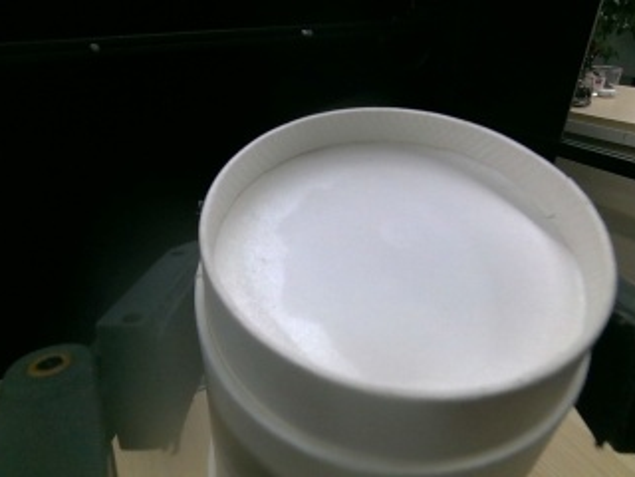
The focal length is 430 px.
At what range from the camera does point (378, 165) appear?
0.094 metres

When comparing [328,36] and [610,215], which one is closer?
[328,36]

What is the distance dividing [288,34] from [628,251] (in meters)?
1.238

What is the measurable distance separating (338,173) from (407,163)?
0.052ft

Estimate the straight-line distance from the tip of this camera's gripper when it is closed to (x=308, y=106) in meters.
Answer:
1.167

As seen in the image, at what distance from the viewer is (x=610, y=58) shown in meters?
3.517

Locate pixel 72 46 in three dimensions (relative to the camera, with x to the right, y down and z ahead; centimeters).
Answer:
(-53.3, -41.8, 94.8)

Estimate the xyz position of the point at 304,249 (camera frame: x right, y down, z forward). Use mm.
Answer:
(-2, 2, 80)

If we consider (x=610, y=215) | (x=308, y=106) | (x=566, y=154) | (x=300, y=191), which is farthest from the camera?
(x=610, y=215)

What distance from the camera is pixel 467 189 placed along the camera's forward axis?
3.53 inches

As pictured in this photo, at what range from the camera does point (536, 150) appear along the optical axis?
3.748 feet

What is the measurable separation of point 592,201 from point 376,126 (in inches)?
63.41

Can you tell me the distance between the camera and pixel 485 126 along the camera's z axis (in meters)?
1.218

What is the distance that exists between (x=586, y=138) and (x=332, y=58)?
0.845 m

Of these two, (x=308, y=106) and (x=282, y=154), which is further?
(x=308, y=106)

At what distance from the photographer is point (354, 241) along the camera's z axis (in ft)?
0.267

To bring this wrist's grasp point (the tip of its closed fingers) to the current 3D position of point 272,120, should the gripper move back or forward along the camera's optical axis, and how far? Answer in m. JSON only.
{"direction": "forward", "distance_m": 1.080}

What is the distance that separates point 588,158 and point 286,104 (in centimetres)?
78.3

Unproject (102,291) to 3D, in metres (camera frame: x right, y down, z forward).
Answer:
(-0.589, 0.144, 1.195)

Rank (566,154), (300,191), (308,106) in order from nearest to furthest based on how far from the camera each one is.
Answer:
(300,191)
(566,154)
(308,106)

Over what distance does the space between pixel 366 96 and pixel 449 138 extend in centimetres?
124.1

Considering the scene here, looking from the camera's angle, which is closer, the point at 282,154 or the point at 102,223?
the point at 282,154

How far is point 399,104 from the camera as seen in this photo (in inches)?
51.84

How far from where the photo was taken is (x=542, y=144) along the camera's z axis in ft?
3.701

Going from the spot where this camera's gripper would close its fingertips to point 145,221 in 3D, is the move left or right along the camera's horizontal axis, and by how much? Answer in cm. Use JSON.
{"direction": "left", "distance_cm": 47.1}

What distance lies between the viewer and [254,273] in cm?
7.4

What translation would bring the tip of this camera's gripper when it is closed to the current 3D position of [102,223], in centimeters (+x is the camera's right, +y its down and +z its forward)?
(-56.5, -4.5, 101.0)
